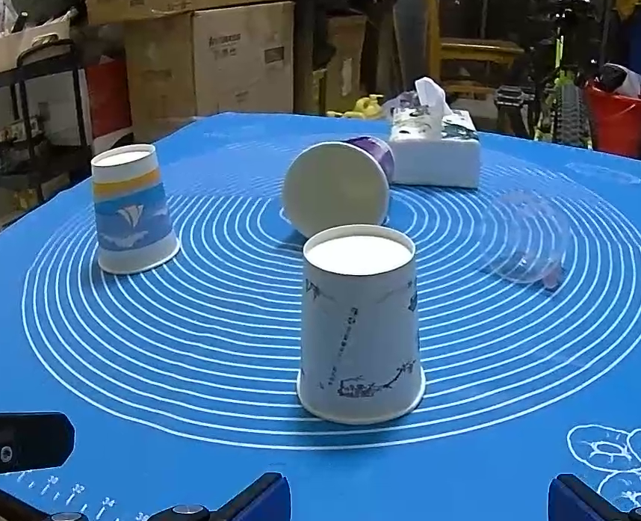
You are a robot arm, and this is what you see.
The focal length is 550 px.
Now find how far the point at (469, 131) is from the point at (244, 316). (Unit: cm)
approximately 32.3 cm

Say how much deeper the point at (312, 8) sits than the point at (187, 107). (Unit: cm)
approximately 21.9 cm

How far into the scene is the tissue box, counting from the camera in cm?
approximately 52.6 cm

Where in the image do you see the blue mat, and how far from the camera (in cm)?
(468, 504), 21.4 cm

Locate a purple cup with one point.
(341, 187)

